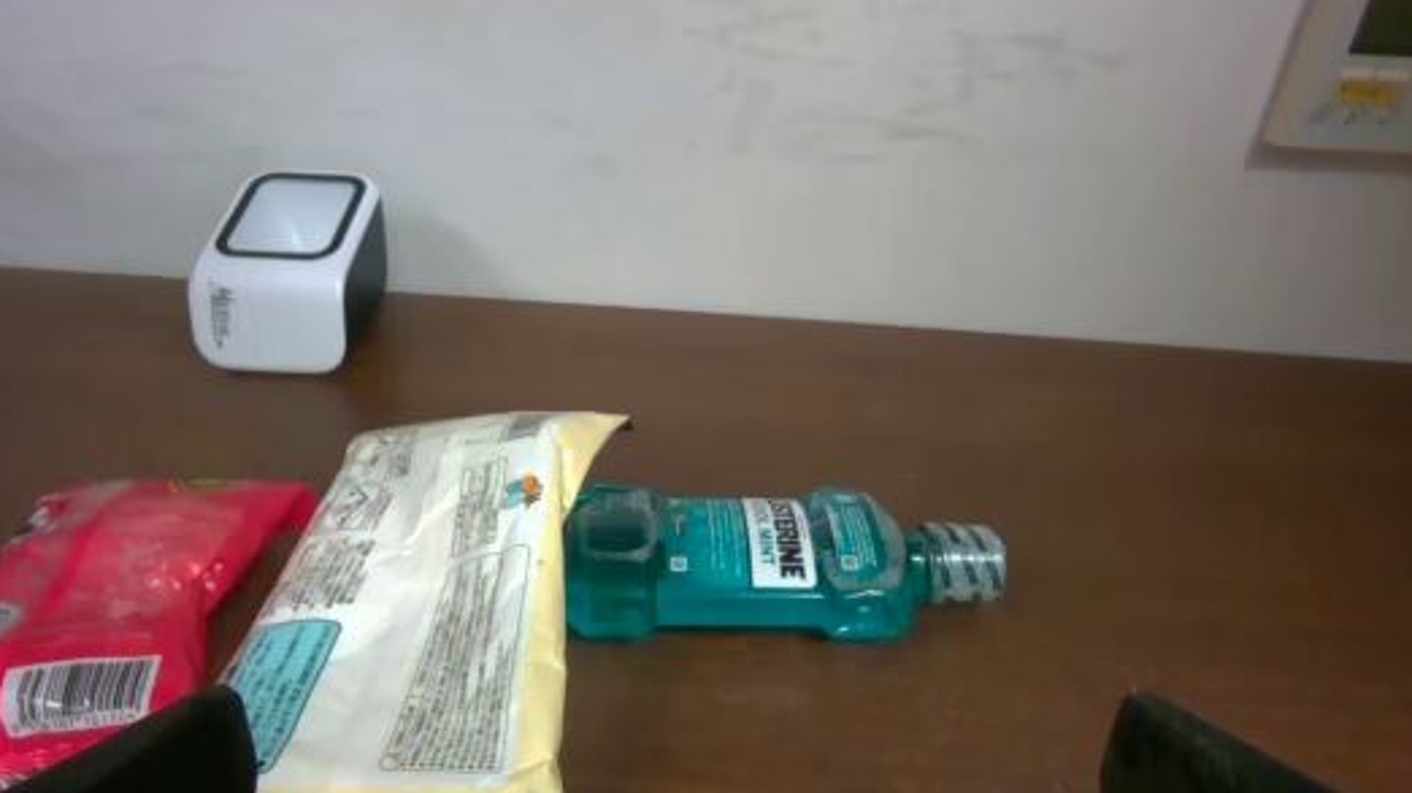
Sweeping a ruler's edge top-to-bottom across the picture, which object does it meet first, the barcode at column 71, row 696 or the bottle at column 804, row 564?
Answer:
The bottle
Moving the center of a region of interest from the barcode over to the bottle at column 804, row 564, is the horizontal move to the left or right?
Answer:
Right
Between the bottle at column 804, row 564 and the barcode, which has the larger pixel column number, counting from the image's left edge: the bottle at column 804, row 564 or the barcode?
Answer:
The bottle
